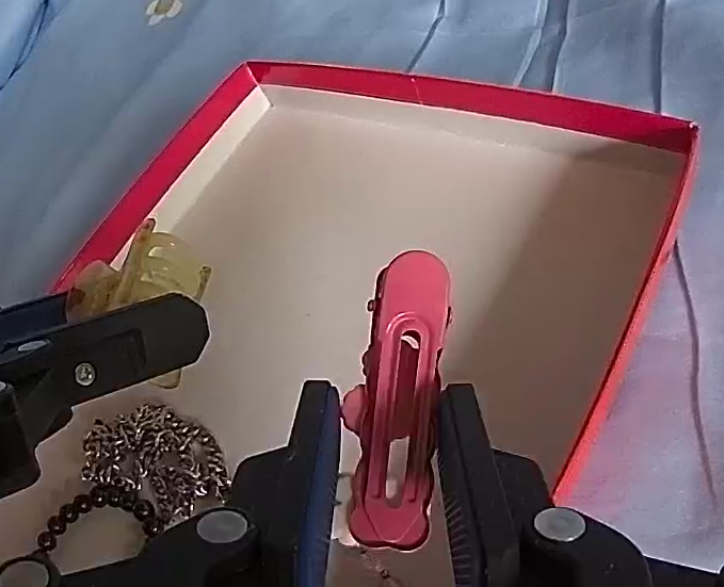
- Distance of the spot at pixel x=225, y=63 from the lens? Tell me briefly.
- That's 40.3 centimeters.
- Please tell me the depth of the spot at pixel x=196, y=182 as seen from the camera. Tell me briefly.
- 29.6 centimeters.
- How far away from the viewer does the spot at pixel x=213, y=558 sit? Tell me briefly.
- Depth: 7.3 centimeters.
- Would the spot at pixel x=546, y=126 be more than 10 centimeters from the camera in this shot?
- Yes
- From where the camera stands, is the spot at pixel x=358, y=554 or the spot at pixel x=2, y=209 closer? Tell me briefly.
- The spot at pixel x=358, y=554 is nearer.
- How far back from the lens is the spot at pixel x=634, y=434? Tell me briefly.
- About 17.4 centimeters.
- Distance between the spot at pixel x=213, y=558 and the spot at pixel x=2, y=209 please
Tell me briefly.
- About 43.5 centimeters apart.
